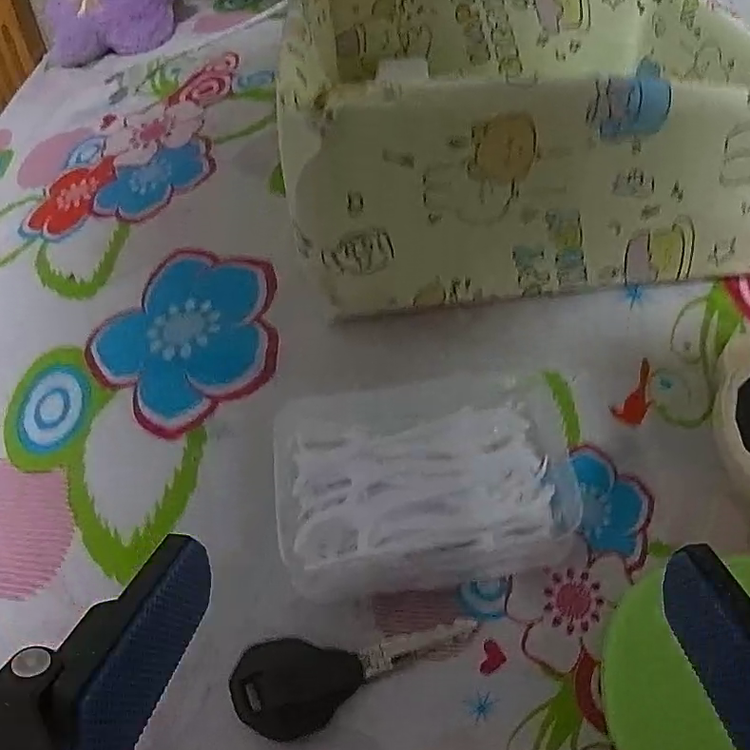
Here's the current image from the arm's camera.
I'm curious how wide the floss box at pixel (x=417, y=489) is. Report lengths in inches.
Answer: 3.7 in
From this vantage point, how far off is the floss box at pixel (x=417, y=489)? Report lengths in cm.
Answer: 16.9 cm
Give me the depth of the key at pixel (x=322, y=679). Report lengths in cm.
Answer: 14.7 cm
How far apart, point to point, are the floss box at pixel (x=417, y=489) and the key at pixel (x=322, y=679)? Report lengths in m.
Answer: 0.063 m
